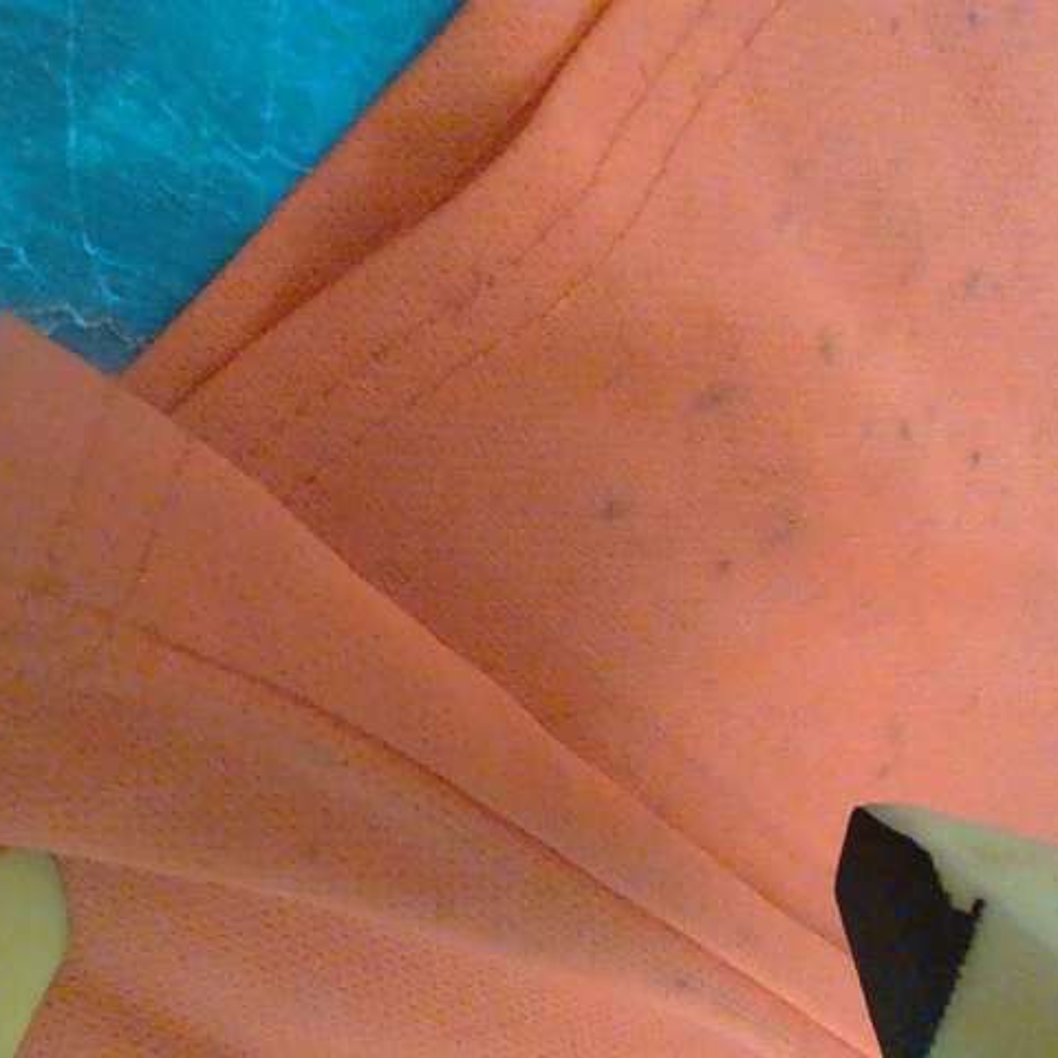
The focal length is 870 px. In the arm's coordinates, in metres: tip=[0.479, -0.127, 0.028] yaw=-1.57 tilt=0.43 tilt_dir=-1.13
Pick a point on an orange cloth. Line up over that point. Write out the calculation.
Orange cloth: pixel (668, 512)
Spot straight below the gripper: (414, 818)
Offset right in the image ≈ 0.037 m
Offset up in the image ≈ 0.031 m
Image right, in the arm's axes = (cos(yaw), sin(yaw)) = (cos(-1.57), sin(-1.57)) = (0.001, -1.000)
Image up, in the arm's axes = (-sin(yaw), cos(yaw)) = (1.000, 0.001)
Move = offset right × image right + offset up × image up = 0.037 × (0.001, -1.000) + 0.031 × (1.000, 0.001) = (0.031, -0.037) m
New position = tip + move = (0.479, -0.127) + (0.031, -0.037) = (0.510, -0.164) m
Length of the move = √(0.031² + (-0.037)²) = 0.048 m
Already lined up (within 0.02 m)? 0.048 ≥ 0.02, so no
